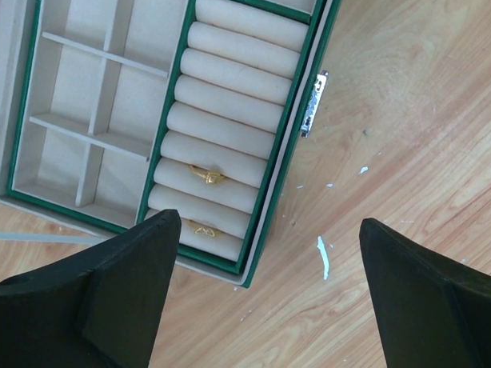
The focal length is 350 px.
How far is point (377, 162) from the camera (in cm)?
24.3
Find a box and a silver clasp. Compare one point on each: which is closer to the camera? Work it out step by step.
Box: pixel (93, 43), depth ≈ 20.7 cm
Silver clasp: pixel (322, 78), depth ≈ 18.3 cm
Depths: 18.3 < 20.7
Closer: silver clasp
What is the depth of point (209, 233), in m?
0.20
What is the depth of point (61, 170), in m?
0.22
